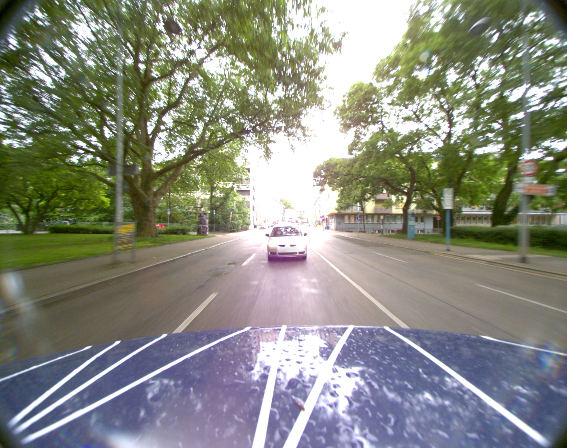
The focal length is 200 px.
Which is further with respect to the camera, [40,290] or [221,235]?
[221,235]

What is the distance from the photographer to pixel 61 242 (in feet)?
43.1

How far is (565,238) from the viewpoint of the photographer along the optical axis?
1030 cm

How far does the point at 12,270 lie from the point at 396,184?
3029 cm

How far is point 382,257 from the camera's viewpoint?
1007 centimetres

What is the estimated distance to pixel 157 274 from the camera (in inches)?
275

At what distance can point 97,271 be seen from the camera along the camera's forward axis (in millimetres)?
6651

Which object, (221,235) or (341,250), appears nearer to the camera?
(341,250)

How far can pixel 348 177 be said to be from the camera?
27.1m

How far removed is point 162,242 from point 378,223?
41123mm

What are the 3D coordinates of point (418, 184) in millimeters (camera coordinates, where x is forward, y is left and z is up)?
(26900, -18053, 5655)

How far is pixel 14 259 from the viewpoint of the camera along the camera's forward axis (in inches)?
291

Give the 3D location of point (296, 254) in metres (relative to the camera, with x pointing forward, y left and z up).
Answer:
(8.17, -0.50, -1.14)

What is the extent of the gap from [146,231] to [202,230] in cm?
752

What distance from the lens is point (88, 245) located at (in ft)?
38.3

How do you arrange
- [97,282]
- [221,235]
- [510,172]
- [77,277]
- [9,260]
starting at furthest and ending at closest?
[221,235] > [510,172] > [9,260] > [77,277] > [97,282]

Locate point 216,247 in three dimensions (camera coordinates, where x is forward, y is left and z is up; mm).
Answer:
(13997, 4818, -1486)

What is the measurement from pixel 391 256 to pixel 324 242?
7.34 metres

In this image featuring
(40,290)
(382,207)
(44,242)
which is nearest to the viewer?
(40,290)

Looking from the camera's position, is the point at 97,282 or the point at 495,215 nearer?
the point at 97,282

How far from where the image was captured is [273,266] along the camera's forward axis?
25.4ft

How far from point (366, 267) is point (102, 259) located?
1097 cm

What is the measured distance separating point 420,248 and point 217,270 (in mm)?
12778
